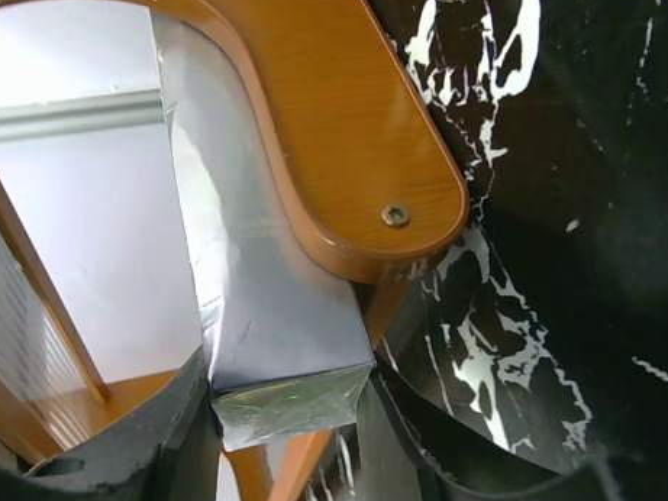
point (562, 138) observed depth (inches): 4
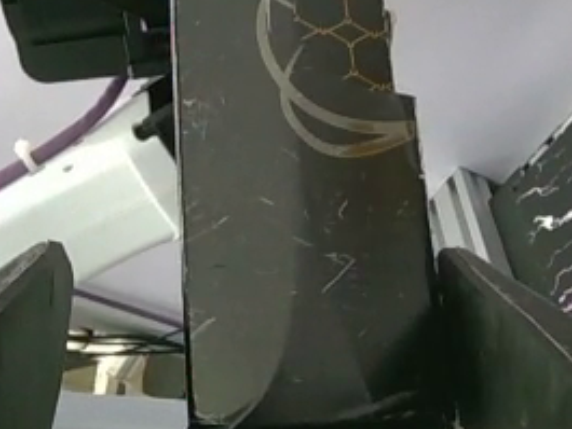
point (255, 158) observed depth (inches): 5
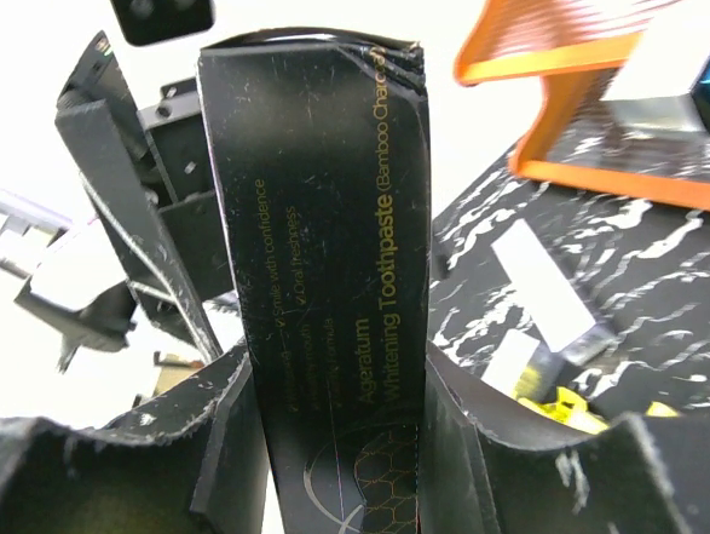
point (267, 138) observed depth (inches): 3
